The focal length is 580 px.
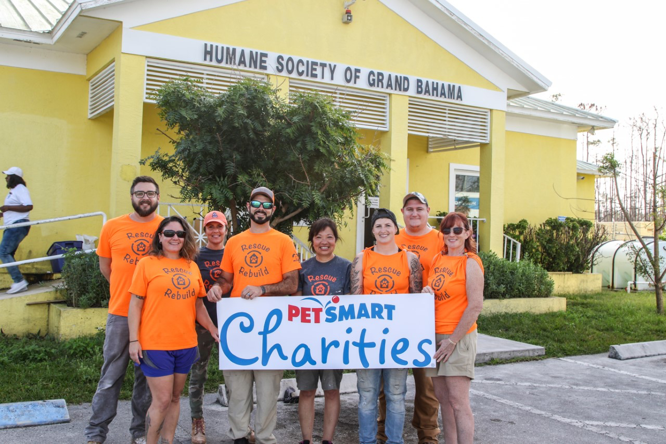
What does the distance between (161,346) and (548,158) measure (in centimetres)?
1294

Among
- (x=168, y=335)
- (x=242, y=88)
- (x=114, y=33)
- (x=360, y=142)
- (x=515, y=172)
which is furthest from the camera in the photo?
(x=515, y=172)

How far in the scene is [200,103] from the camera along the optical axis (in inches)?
274

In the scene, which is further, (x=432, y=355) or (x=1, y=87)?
(x=1, y=87)

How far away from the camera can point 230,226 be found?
8023 mm

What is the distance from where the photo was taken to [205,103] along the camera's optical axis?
6930 millimetres

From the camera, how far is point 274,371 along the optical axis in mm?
4332

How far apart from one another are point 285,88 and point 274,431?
20.2 ft

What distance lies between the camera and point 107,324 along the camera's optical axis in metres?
4.29

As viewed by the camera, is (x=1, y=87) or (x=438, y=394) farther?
(x=1, y=87)

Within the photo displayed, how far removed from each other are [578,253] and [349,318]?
10601mm

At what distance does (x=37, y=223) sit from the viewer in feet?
25.0

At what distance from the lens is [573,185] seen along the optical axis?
49.8 ft

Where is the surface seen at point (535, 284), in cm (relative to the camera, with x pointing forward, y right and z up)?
(1059, 366, -113)

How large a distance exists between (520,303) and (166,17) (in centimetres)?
740

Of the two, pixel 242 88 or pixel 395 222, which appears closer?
pixel 395 222

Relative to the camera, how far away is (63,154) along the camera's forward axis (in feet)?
31.7

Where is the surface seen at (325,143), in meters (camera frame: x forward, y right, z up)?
(6.84, -0.09, 0.92)

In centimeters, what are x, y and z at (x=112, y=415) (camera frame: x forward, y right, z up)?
(426, -161, -141)

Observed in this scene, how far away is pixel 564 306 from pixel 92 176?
28.4 feet

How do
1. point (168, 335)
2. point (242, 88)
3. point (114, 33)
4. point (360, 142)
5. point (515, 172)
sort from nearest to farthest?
point (168, 335), point (242, 88), point (114, 33), point (360, 142), point (515, 172)

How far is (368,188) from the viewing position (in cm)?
721

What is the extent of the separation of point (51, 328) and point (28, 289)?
0.89 metres
